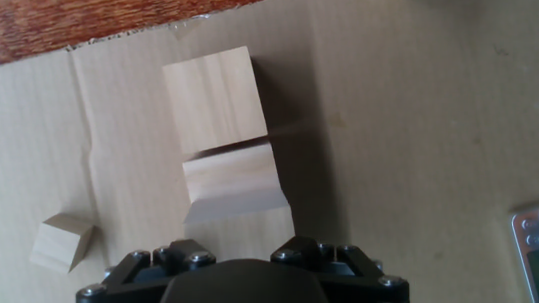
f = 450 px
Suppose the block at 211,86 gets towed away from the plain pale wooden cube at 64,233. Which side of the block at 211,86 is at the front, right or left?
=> Right.
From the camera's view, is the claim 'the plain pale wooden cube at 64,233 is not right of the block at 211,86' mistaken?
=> No.
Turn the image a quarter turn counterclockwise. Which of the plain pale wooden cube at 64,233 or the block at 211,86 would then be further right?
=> The plain pale wooden cube.
